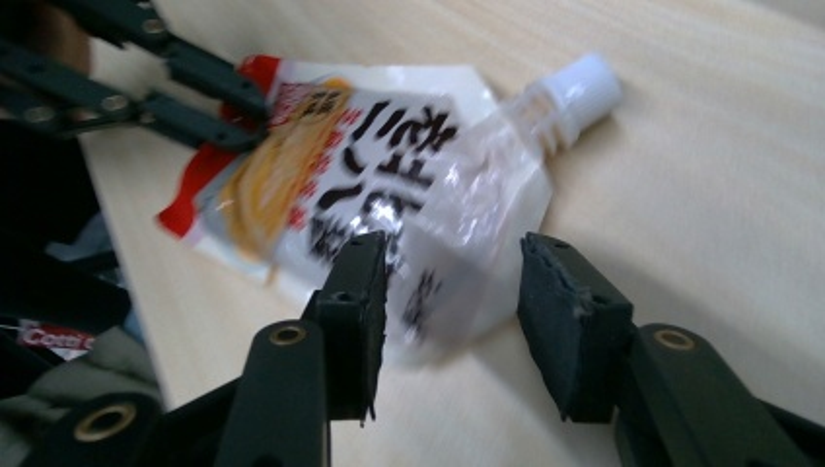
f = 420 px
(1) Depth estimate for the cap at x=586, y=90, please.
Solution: Approx. 0.109 meters
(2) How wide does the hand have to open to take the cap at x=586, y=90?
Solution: Approx. 0.015 meters
